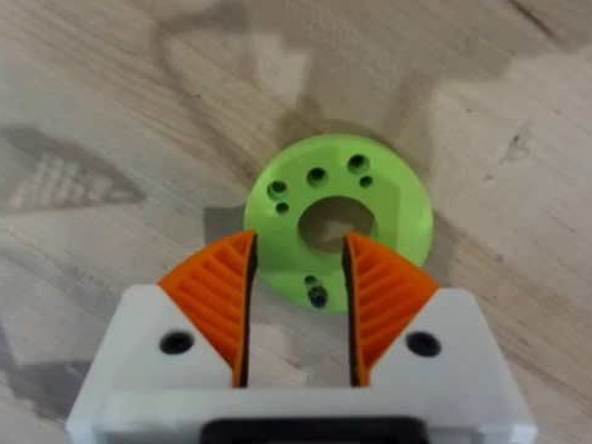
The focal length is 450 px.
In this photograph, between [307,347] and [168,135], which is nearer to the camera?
[168,135]

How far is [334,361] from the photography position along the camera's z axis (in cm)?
25.5

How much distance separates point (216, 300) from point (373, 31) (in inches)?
4.98

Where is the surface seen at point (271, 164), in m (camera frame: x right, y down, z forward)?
(-0.011, -0.026, 0.204)

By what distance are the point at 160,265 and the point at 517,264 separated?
18.0 centimetres

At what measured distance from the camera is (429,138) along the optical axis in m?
0.203

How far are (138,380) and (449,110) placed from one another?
6.42 inches

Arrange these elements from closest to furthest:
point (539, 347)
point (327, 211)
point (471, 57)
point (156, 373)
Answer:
point (156, 373) → point (471, 57) → point (327, 211) → point (539, 347)

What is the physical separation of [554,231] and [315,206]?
11.5 centimetres

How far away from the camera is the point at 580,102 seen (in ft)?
0.637

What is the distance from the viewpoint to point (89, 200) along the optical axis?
0.723ft

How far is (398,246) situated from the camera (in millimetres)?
212

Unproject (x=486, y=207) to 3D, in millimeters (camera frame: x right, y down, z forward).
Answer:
(90, -7, 215)

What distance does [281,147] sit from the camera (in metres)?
0.207

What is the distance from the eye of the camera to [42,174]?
0.216 metres

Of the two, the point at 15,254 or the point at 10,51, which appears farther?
the point at 15,254

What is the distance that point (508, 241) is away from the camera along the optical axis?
0.221 metres

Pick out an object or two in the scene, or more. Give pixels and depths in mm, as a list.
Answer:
- vegetable (361,202): 215 mm
